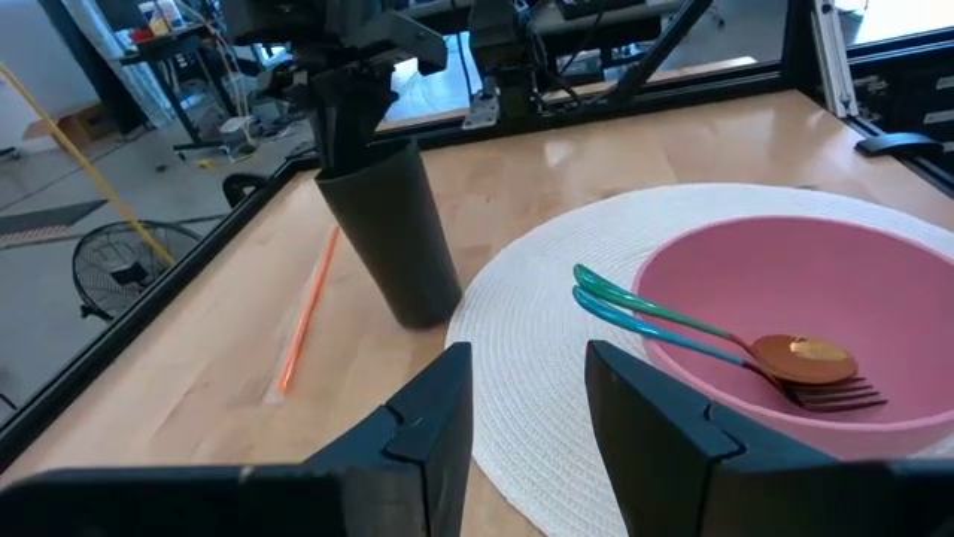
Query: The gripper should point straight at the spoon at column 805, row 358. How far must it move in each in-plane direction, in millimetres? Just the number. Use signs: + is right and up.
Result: (166, -77)
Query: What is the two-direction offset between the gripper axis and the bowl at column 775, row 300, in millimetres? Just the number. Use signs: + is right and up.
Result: (167, -58)
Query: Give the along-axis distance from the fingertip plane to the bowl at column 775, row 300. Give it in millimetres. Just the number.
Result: 171
